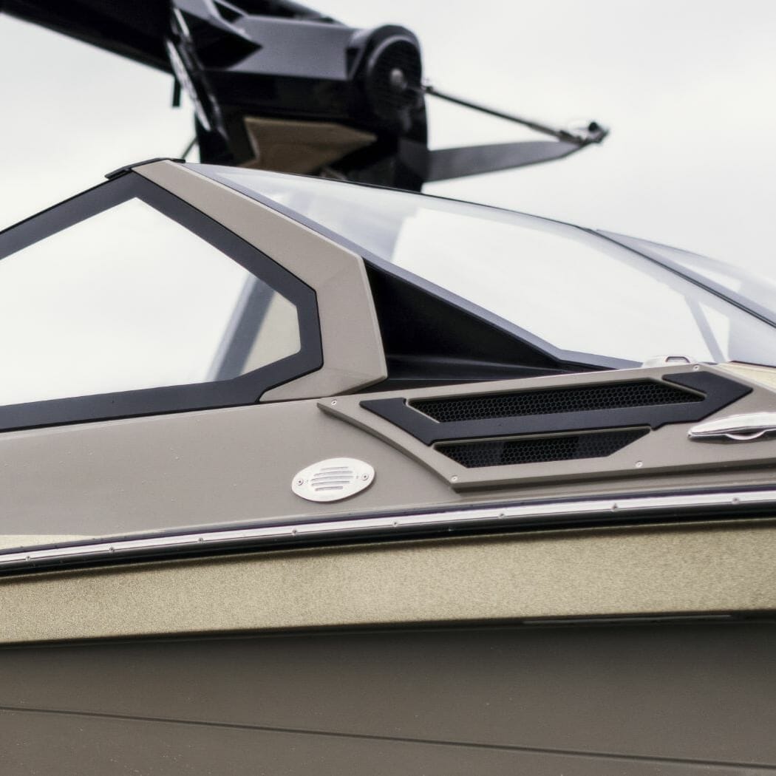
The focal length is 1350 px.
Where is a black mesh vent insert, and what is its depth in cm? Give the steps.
Position in the image: (554, 401)
Edges: (414, 408), (700, 397)
Span in the image = √((700 - 414)² + (408 - 397)²) = 286 px
True span ≈ 34.0 cm
Distance = focal length · true span / span in the image = 1350 · 34.0 / 286 = 160.5 cm
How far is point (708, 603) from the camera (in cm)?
140.4
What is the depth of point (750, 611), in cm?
139.3
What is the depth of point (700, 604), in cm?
140.6
